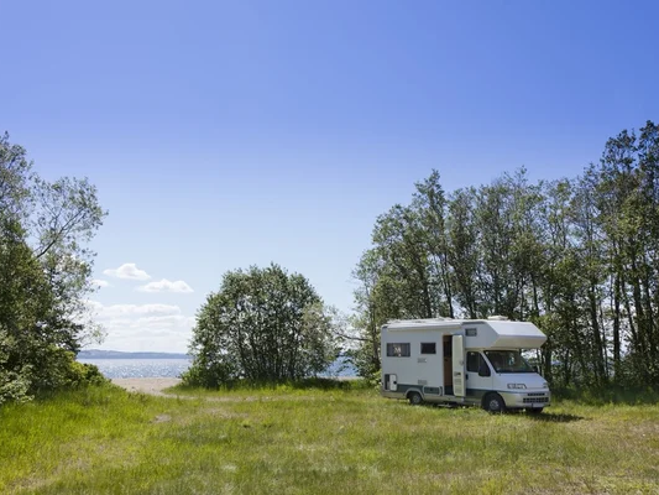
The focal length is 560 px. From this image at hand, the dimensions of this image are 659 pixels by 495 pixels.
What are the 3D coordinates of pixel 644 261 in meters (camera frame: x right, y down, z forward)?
(14.74, 0.67, 26.56)

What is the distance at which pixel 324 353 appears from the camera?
38.3 metres

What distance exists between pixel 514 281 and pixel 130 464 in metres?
25.0

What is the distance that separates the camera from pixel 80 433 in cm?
1435

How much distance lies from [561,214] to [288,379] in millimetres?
19513

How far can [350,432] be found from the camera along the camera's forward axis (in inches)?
599

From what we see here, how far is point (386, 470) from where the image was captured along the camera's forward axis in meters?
10.5

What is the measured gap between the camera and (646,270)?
26.2m

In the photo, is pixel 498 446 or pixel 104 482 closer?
pixel 104 482

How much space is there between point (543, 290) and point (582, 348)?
352 cm

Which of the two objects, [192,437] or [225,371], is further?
[225,371]

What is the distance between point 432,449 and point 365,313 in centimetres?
2442

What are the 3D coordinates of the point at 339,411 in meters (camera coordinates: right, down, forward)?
(0.36, 6.05, 20.63)

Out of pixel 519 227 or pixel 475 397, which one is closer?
pixel 475 397

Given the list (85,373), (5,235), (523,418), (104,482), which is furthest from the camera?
(85,373)

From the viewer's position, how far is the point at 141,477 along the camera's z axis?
32.5ft

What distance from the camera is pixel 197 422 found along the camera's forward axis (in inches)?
673

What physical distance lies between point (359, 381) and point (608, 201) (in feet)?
59.5

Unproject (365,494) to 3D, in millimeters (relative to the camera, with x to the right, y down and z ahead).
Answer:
(558, 3852, 8731)

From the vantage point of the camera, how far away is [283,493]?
350 inches

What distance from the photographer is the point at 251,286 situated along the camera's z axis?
130 ft

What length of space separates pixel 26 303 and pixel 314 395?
1441 cm

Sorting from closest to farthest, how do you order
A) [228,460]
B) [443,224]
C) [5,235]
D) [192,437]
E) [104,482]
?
1. [104,482]
2. [228,460]
3. [192,437]
4. [5,235]
5. [443,224]
